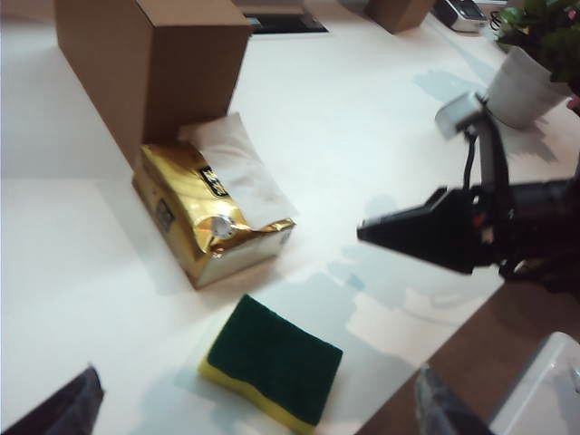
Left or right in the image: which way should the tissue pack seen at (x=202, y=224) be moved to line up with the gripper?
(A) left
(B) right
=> B
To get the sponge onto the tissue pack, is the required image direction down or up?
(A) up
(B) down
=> A
